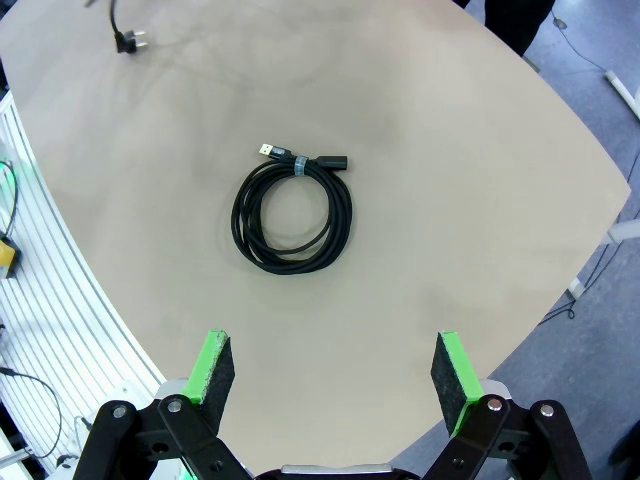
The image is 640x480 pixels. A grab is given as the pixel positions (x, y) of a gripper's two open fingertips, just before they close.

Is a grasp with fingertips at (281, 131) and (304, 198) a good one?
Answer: Yes

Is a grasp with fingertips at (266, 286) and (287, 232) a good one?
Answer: Yes

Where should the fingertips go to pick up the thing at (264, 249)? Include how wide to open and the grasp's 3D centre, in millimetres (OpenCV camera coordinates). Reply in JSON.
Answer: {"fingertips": [[231, 200], [271, 208]], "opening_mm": 47, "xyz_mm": [-77, -48, 385]}

